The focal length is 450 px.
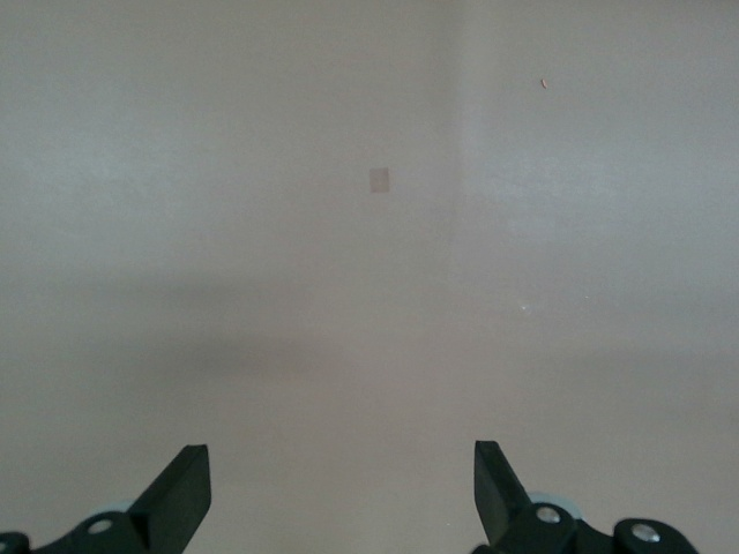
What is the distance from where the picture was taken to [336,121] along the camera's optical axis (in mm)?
547

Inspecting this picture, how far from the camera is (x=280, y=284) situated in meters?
0.57

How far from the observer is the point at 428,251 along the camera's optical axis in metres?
0.57

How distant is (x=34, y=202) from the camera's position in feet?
1.82

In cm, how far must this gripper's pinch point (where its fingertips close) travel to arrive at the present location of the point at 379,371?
43.0

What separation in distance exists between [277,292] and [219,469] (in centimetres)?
25.9

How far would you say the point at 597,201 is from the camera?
22.22 inches

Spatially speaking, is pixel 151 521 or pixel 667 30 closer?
pixel 151 521

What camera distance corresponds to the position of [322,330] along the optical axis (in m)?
0.58

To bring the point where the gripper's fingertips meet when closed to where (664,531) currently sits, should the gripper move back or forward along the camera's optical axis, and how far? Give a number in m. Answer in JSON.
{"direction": "back", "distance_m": 0.071}

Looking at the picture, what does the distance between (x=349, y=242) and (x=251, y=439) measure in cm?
29.6

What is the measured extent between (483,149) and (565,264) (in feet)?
0.60

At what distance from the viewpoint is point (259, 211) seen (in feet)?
1.84

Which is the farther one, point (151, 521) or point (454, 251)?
point (454, 251)

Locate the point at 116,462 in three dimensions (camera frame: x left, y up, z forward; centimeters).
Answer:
(34.9, -24.5, 60.3)

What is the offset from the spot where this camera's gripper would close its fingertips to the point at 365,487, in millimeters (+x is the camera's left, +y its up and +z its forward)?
(0, -220, 448)

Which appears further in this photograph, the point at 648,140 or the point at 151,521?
the point at 648,140

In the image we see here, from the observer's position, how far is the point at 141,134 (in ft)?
1.79

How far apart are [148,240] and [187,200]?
0.239ft

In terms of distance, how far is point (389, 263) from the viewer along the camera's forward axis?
57.1 cm

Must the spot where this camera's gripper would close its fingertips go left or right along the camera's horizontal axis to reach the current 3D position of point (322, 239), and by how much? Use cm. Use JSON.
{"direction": "left", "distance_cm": 5.3}

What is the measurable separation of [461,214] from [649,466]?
0.44m

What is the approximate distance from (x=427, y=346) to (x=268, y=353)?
8.22 inches

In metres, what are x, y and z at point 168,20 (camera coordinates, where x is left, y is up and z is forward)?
(0.245, 0.313, 0.529)

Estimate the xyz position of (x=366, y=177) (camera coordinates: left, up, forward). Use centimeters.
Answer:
(0.8, 13.0, 55.6)
